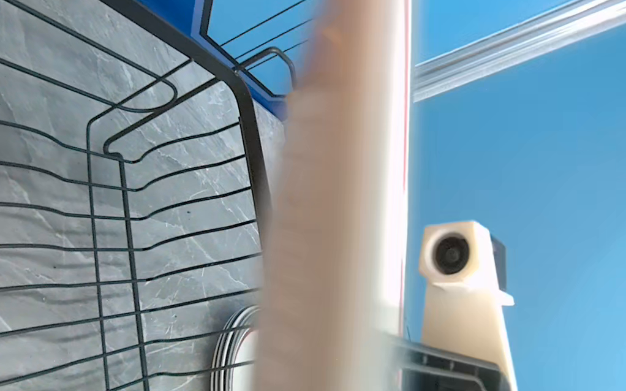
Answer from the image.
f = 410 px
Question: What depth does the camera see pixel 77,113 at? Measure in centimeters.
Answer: 38.1cm.

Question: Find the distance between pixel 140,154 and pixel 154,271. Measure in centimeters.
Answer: 11.9cm.

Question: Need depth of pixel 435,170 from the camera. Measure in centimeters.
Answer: 74.6cm.

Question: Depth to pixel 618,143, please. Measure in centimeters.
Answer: 63.6cm.

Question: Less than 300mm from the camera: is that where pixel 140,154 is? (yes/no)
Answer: No.

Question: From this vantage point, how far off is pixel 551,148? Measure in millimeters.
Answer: 673mm.

